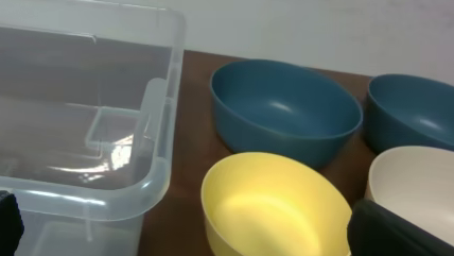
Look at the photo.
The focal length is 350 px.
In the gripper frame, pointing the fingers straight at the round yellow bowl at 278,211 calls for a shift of 9.2 cm to the right and 15.9 cm down.
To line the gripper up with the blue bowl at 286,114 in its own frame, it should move 14.3 cm to the right and 14.1 cm down.
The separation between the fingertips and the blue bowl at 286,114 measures 39.7 cm.
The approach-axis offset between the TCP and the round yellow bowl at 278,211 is 17.7 cm.
